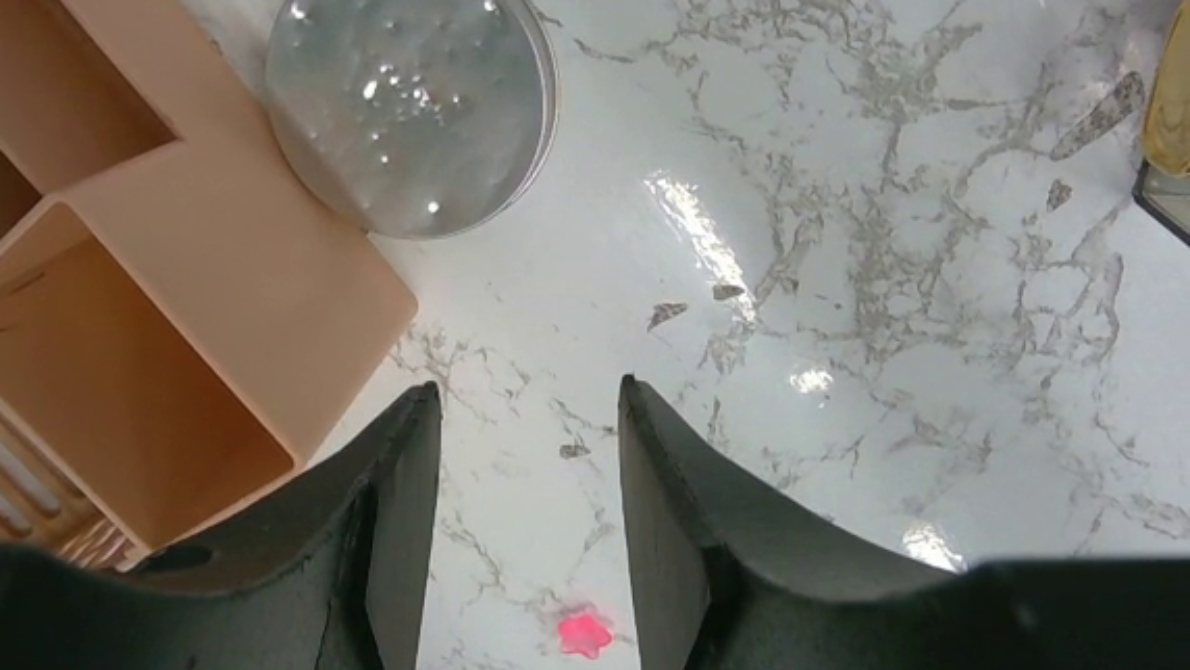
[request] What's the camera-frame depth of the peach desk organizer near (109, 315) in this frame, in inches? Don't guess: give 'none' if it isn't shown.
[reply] 9.6
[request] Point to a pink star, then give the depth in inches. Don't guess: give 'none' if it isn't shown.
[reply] (583, 633), 12.5 inches
